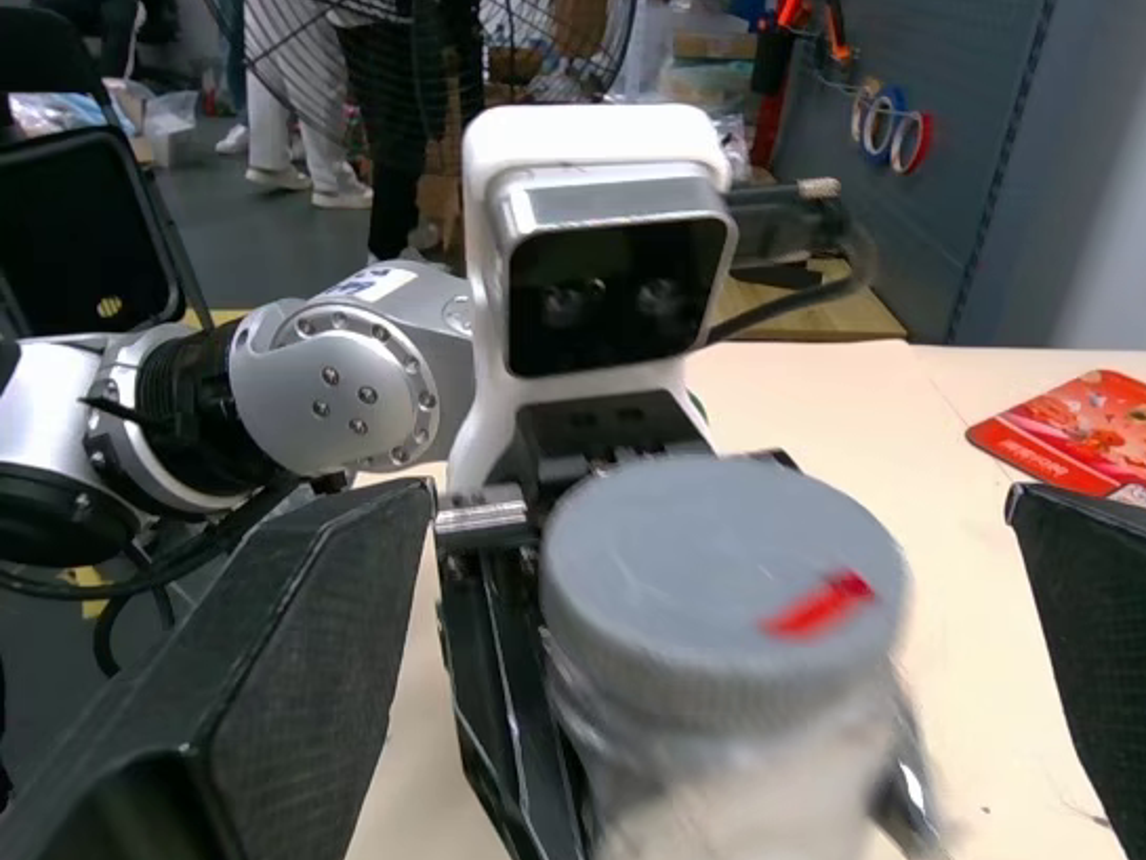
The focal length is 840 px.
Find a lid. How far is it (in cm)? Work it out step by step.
Location: (722, 594)
Opposite edges: (541, 584), (902, 603)
Apparent size = sqrt((902 - 541)**2 + (603 - 584)**2) = 361 px
Actual size ~ 4.0 cm
Depth = focal length * actual size / apparent size = 840 * 4.0 / 361 = 9.3 cm
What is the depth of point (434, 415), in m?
0.252
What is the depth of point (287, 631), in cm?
6.4
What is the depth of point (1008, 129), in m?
0.962
